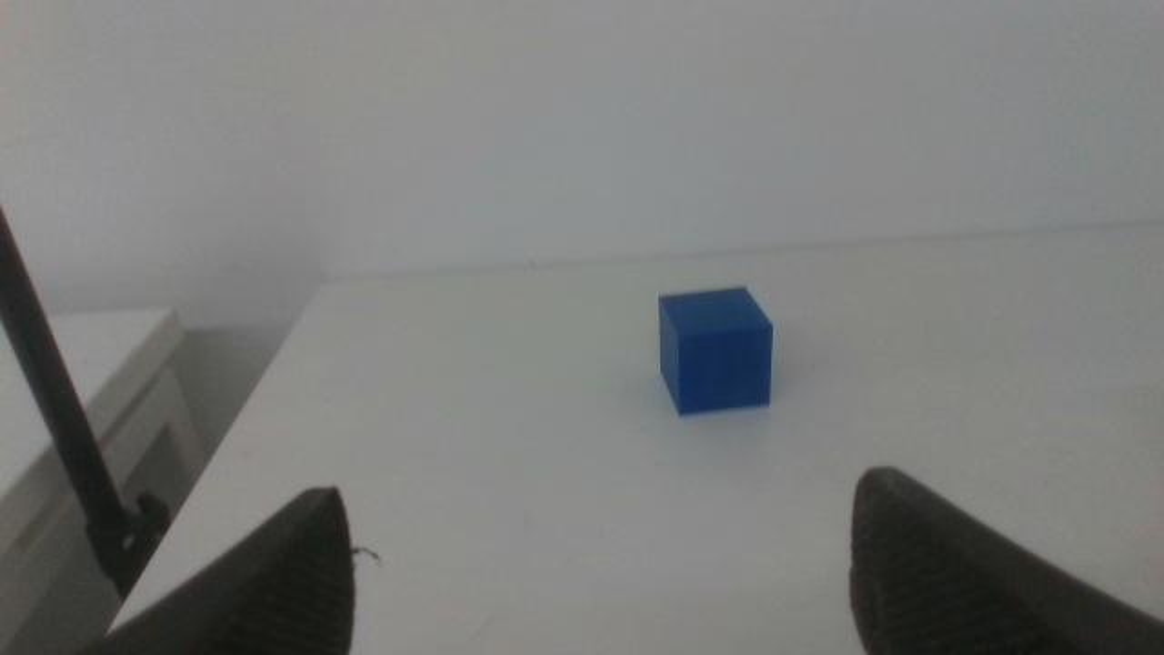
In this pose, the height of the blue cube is 54 mm.
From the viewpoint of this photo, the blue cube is 424 mm away.
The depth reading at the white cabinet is 563 mm.
